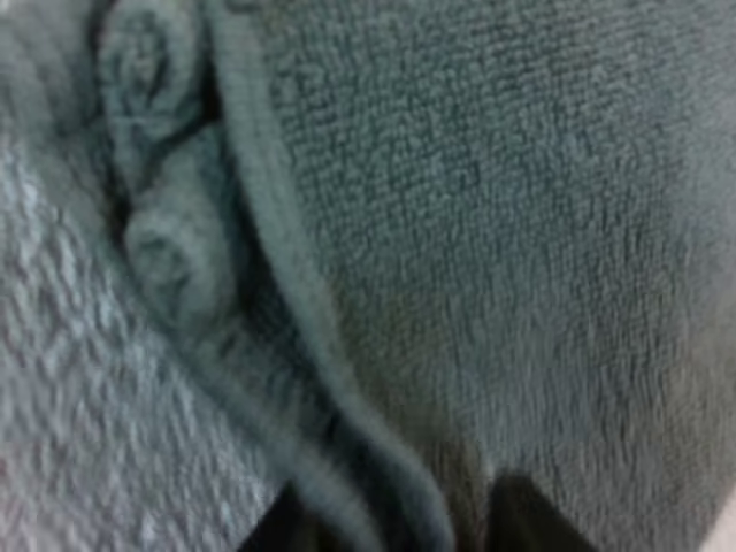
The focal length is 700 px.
Work out how far the spot at pixel <428, 257> is from the camera's viewpoint.
A: 11 centimetres
B: 22 centimetres

A: 11 centimetres

Say whether the spot at pixel <113, 328> is located less than 5 centimetres from the camera that shot this.
A: Yes
B: No

B: No

Ranking the spot at pixel <200, 293> and the spot at pixel <576, 227> by distance from the camera, which comes out farther?
A: the spot at pixel <200, 293>
B: the spot at pixel <576, 227>

B: the spot at pixel <576, 227>

